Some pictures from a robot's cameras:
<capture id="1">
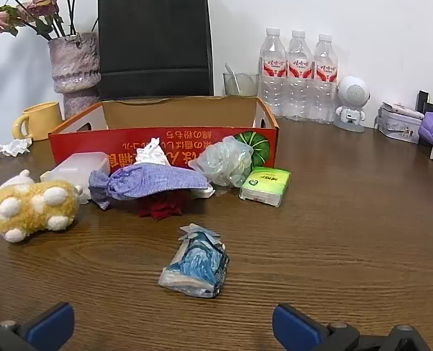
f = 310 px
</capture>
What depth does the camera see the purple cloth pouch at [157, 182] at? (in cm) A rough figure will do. 30
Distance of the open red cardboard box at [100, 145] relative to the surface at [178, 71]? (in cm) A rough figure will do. 32
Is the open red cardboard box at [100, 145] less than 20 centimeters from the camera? no
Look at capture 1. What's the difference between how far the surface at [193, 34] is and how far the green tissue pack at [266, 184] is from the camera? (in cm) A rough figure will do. 25
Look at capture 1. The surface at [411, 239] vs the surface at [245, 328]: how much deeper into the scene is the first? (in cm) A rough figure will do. 10
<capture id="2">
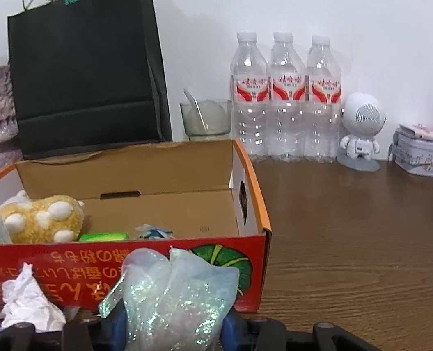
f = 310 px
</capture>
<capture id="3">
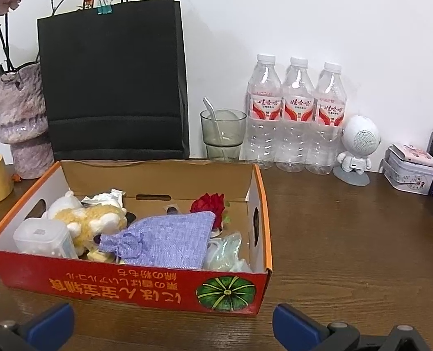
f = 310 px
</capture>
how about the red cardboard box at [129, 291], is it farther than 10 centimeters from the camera yes
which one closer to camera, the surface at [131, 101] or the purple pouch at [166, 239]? purple pouch at [166, 239]
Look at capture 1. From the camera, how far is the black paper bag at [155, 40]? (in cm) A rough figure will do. 63
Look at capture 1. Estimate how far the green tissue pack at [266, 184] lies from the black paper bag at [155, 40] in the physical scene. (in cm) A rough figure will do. 46
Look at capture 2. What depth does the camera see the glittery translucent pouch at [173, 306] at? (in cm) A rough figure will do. 11
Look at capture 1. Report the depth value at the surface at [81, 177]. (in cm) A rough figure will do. 35
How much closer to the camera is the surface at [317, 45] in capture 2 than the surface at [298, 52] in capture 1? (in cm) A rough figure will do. 20
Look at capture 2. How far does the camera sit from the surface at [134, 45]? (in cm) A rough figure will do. 41
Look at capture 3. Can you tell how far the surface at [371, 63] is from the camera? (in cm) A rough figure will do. 55
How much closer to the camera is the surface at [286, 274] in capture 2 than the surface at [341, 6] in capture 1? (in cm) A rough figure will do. 39
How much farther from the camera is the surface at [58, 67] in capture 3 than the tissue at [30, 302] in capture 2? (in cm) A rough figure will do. 29
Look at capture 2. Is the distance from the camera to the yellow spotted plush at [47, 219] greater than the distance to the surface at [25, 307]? yes
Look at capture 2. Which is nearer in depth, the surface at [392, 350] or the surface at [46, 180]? surface at [392, 350]
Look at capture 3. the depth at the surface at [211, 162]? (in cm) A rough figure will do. 47
